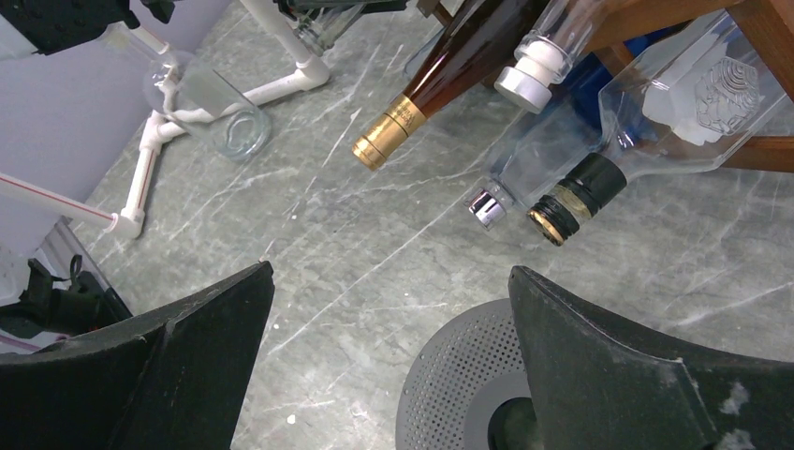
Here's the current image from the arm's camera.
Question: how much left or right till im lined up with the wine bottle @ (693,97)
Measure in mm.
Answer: right: 158 millimetres

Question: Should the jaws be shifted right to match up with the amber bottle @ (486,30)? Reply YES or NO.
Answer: YES

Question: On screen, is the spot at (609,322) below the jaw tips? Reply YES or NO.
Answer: YES

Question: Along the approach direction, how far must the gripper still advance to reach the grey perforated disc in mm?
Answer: 30 millimetres

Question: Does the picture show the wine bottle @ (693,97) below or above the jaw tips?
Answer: above

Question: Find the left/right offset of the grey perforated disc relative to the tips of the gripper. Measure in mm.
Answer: right: 54 millimetres

